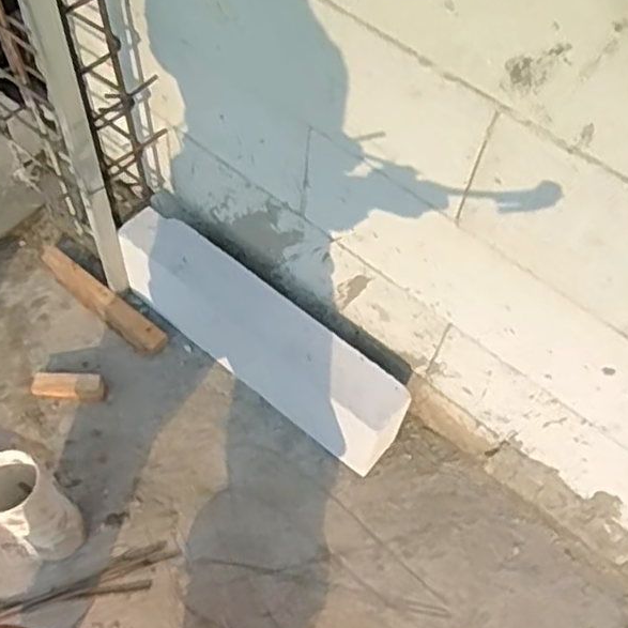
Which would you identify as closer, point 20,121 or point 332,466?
point 332,466

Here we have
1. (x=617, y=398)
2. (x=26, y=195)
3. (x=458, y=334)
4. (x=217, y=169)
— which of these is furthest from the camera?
(x=26, y=195)

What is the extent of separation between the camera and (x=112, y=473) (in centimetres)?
133.9

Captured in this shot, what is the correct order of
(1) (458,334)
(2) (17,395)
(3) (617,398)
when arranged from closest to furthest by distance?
(3) (617,398), (1) (458,334), (2) (17,395)

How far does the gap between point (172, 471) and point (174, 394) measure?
0.500ft

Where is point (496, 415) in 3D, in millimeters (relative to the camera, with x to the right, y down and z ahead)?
(300, 166, 1191)

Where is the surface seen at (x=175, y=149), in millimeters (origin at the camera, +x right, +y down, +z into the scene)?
(-252, -301, 1326)

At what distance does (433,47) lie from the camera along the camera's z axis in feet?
2.495

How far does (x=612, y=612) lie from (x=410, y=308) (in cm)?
63.0

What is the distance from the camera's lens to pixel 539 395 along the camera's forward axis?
42.16 inches

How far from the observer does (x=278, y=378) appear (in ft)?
4.560

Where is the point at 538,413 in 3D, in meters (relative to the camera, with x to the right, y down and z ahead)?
(0.344, 0.152, 1.110)

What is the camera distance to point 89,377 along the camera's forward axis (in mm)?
1387

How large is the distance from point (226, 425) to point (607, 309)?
0.769 m

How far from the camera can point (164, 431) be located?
137.1 cm

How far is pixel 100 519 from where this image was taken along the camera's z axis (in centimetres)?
129.3

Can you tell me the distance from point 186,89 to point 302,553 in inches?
31.85

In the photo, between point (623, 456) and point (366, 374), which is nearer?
point (623, 456)

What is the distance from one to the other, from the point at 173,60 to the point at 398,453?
0.794m

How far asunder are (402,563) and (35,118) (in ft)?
3.607

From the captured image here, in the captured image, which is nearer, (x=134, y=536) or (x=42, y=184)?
(x=134, y=536)

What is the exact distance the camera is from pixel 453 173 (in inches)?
34.33

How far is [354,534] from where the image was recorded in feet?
4.222
